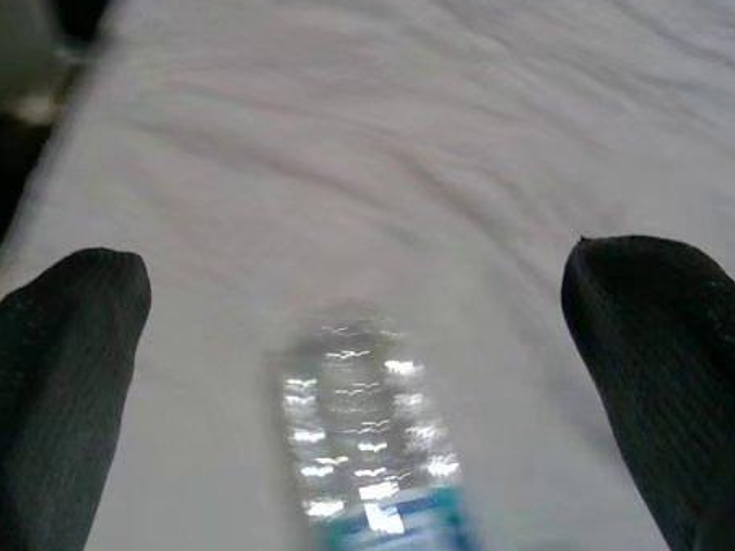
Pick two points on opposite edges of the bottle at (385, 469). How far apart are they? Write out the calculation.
Physical size ≈ 6.2 cm
Opposite edges: (296, 495), (451, 451)
Apparent size = √((451 − 296)² + (495 − 451)²) = 161 px
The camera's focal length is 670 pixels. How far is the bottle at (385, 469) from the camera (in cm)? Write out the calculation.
Depth = focal length × physical size / apparent size = 670 × 6.2 / 161 = 25.8 cm
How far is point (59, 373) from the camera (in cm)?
6.7
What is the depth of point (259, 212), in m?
0.338
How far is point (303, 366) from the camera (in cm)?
28.5
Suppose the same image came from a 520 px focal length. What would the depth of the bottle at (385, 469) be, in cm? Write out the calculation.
Depth = focal length × physical size / apparent size = 520 × 6.2 / 161 = 20.0 cm
